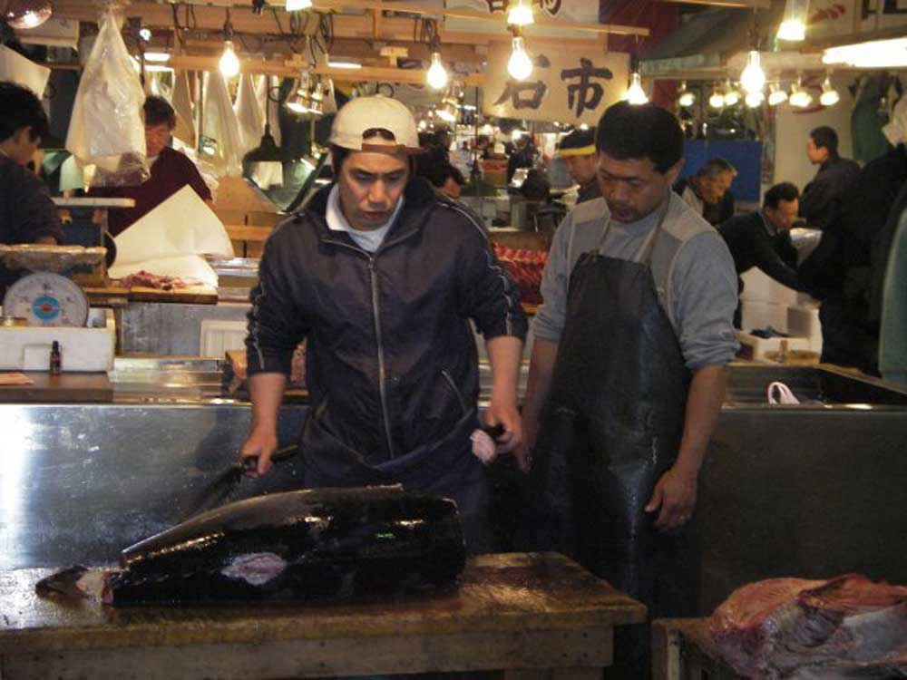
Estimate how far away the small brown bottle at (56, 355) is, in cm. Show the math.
Edges: (56, 340), (55, 375)
Actual span ≈ 13.4 cm
Apparent span = √((56 − 55)² + (375 − 340)²) = 35 px
Focal length ≈ 1440 px
Distance = focal length × actual span / apparent span = 1440 × 13.4 / 35 = 551.3 cm
